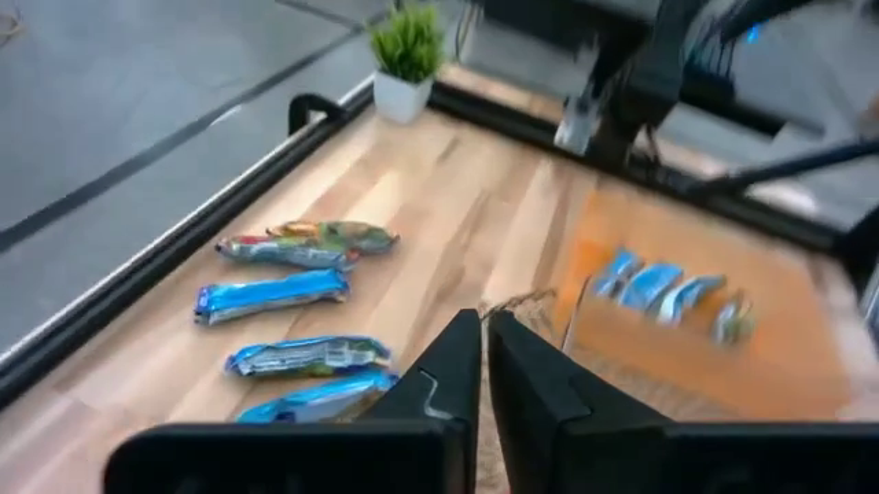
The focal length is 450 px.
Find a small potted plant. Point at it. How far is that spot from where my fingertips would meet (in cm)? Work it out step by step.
Where the fingertips would meet: pixel (484, 328), depth ≈ 11.0 cm
Small potted plant: pixel (407, 40), depth ≈ 57.8 cm
Forward = object depth - fingertip depth = 57.8 - 11.0 = 46.8 cm
Right of the fingertips ≈ -5.7 cm
Down from the fingertips ≈ -29.4 cm
Total distance = sqrt(forward^2 + right^2 + down^2) = sqrt(46.8^2 + (-5.7)^2 + (-29.4)^2) = 55.6 cm
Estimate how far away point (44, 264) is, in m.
1.32
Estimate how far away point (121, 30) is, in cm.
229.2
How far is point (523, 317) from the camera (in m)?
0.45
